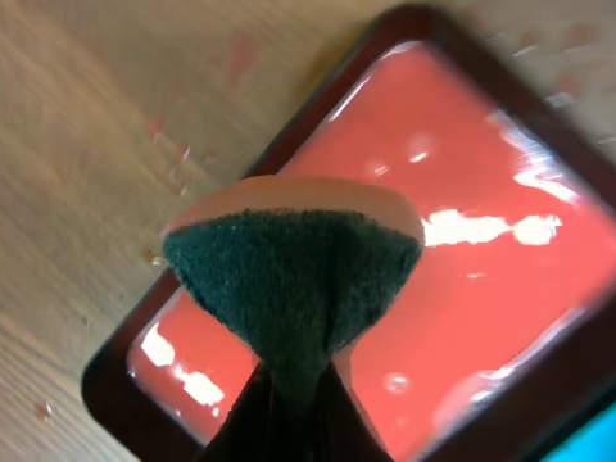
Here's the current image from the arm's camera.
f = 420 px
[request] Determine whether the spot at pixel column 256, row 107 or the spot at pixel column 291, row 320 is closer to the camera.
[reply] the spot at pixel column 291, row 320
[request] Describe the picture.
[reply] A dark gripper holds a green and tan sponge over a wet, red-surfaced tray with a dark rim, on a wooden surface with red splatters.
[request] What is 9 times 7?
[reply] 63
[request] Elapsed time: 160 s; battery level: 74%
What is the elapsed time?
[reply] 160 s
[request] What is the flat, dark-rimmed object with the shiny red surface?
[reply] A wet tray
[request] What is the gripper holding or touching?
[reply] The gripper is holding a sponge with a dark green side and a tan side.
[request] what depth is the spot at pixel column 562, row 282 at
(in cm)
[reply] about 22.5 cm
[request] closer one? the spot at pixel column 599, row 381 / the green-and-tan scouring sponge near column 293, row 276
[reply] the green-and-tan scouring sponge near column 293, row 276
